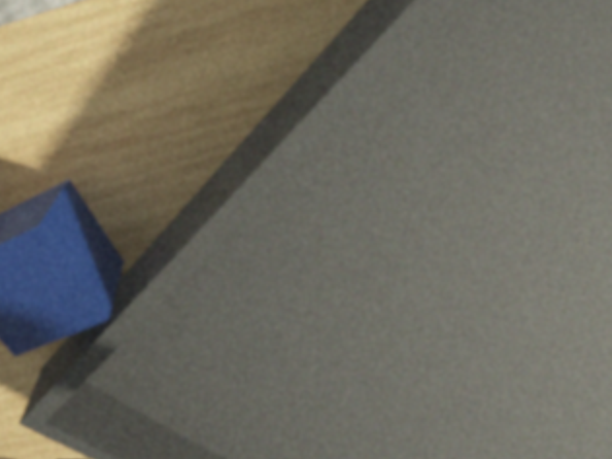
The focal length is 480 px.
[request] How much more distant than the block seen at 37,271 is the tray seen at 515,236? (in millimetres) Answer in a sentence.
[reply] The front-to-back separation from the block seen at 37,271 back to the tray seen at 515,236 is 61 mm.
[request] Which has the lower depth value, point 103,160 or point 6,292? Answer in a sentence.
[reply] Of point 6,292 and point 103,160, the one nearer the lens is point 6,292.
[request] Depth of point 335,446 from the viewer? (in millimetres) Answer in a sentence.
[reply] The depth of point 335,446 is 207 mm.
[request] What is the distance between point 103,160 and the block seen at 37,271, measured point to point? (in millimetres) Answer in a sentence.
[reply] From point 103,160 to the block seen at 37,271 it is 40 mm.
